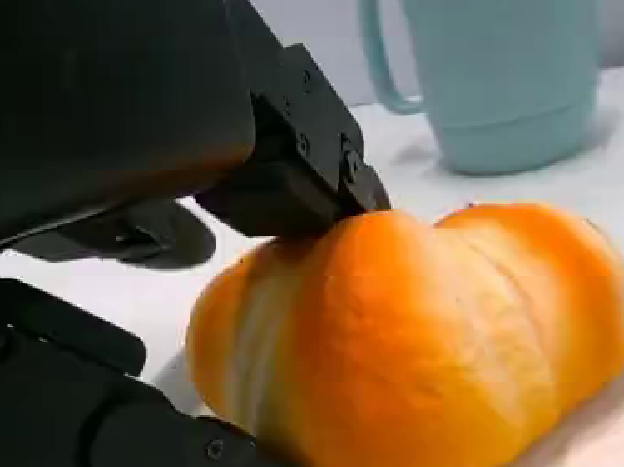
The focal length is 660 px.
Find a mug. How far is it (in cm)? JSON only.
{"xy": [498, 4], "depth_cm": 24.2}
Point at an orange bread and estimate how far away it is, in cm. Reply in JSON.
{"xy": [398, 349], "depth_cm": 11.2}
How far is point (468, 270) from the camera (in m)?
0.121
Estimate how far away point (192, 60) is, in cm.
7.7
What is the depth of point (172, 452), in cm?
9.5
